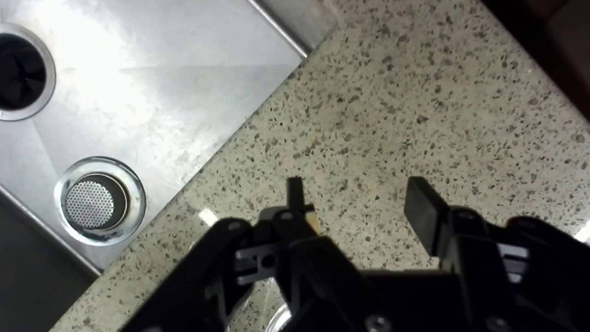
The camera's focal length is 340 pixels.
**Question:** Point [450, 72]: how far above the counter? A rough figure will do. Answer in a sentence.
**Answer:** It's 0 inches up.

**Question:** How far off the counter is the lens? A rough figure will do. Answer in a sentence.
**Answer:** The camera is at 11 inches.

